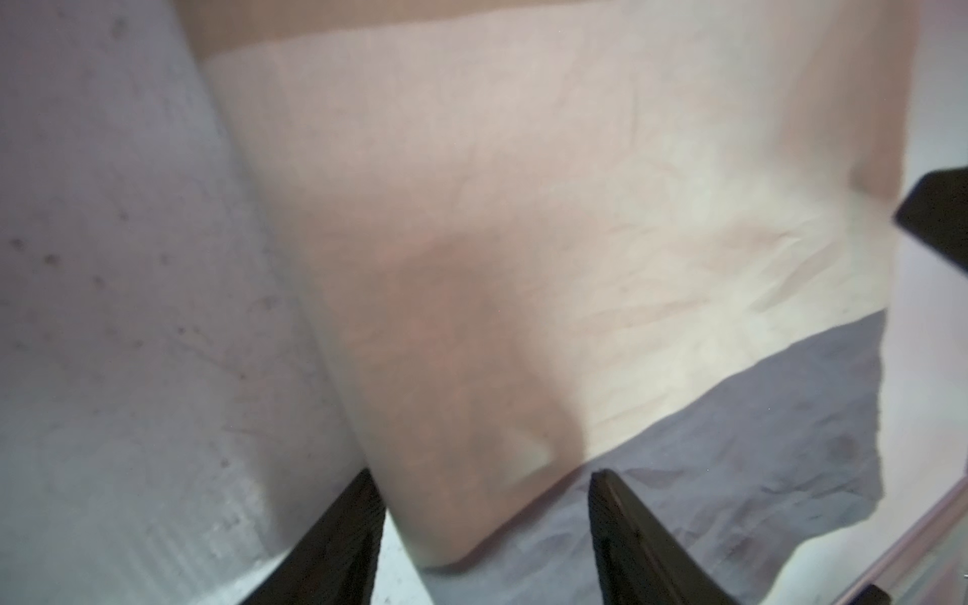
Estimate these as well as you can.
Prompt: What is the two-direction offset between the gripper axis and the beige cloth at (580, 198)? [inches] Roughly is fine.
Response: right 1 in and up 3 in

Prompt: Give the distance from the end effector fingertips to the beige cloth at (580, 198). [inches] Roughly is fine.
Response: 3 in

